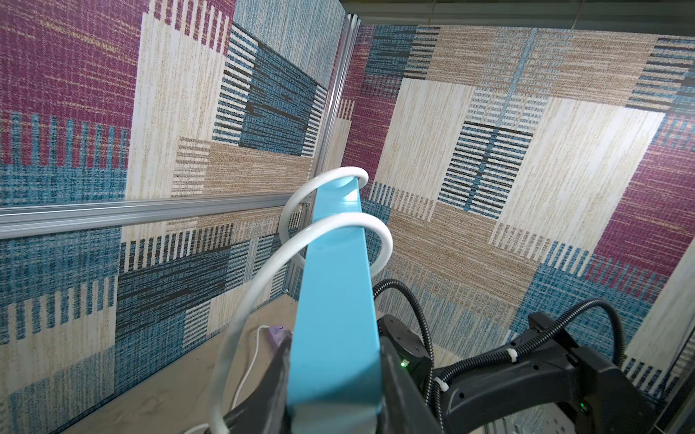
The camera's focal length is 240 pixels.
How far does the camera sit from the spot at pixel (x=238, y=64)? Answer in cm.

Its depth is about 50.1 centimetres.

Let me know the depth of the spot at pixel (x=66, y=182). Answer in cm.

Around 33.2 centimetres.

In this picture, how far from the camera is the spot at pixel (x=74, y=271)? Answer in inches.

14.5 inches or so.

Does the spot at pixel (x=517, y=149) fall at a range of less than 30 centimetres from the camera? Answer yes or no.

no

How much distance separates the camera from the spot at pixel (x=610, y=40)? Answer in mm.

Estimated at 533 millimetres.

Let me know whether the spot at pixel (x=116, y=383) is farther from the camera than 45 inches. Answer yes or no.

no

